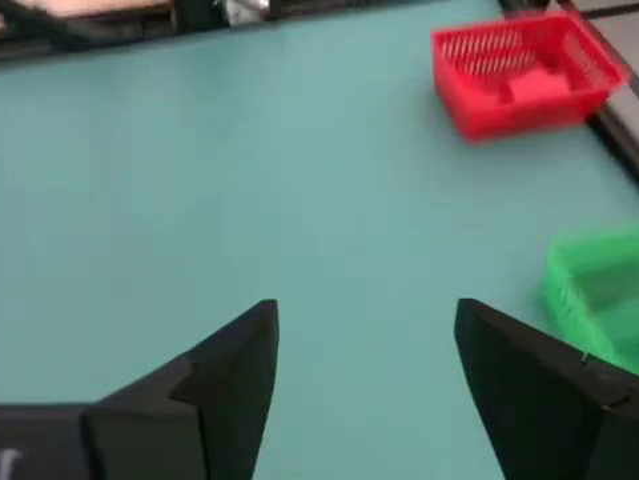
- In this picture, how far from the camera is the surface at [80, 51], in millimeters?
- around 476 millimeters
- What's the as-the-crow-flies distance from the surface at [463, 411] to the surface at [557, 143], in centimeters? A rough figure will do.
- around 27 centimeters
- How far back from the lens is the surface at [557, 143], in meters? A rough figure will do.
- around 0.40 meters
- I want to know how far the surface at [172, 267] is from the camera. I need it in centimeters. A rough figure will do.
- around 35 centimeters
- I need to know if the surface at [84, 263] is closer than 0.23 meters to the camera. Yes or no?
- no
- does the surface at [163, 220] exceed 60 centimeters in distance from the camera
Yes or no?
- no
